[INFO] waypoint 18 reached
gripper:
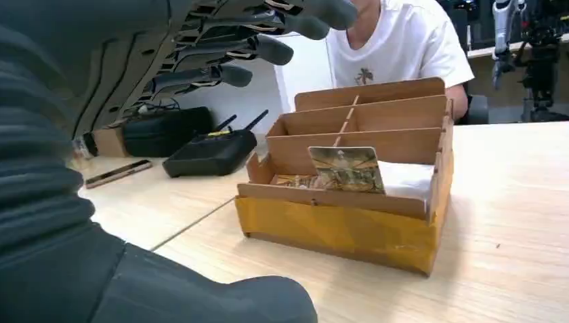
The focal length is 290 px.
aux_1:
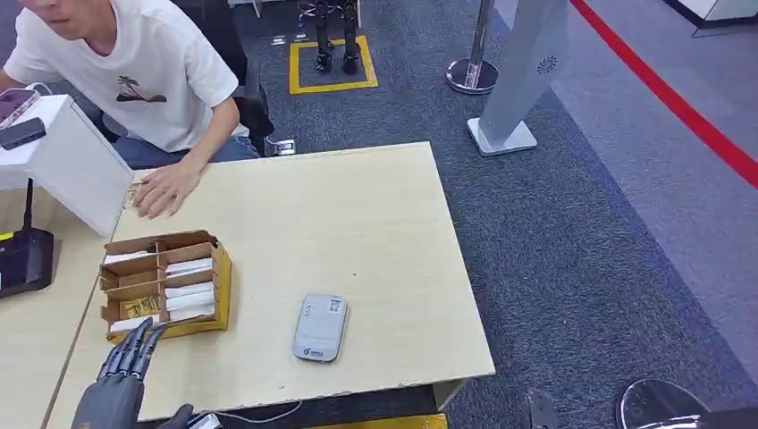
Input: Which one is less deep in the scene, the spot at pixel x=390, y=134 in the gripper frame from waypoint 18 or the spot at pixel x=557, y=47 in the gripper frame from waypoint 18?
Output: the spot at pixel x=390, y=134 in the gripper frame from waypoint 18
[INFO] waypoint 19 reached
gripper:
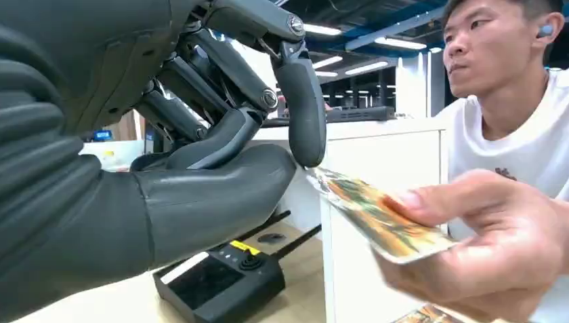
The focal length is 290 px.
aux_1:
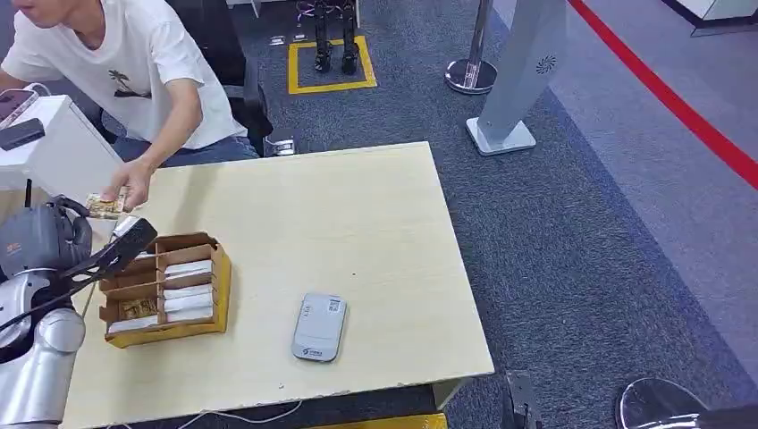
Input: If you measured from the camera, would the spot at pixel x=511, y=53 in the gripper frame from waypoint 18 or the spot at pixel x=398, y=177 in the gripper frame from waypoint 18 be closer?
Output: Pretty sure it's the spot at pixel x=398, y=177 in the gripper frame from waypoint 18.
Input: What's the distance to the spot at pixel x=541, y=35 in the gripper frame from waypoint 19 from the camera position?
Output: Close to 418 mm.
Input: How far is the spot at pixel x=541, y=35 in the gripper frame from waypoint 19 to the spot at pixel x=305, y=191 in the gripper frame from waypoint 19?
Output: Estimated: 446 mm.
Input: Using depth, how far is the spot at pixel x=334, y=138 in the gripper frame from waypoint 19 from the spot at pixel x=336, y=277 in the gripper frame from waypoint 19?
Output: Looks like 142 mm.
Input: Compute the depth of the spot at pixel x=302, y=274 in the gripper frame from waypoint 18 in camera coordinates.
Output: Somewhere near 258 mm.
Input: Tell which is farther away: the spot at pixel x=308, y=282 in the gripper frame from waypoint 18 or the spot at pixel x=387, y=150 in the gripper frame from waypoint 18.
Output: Farther: the spot at pixel x=387, y=150 in the gripper frame from waypoint 18
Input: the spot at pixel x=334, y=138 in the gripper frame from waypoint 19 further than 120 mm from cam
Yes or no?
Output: yes
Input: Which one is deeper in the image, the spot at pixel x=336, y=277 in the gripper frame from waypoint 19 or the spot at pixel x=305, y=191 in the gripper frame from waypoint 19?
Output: The spot at pixel x=305, y=191 in the gripper frame from waypoint 19, I'd say.
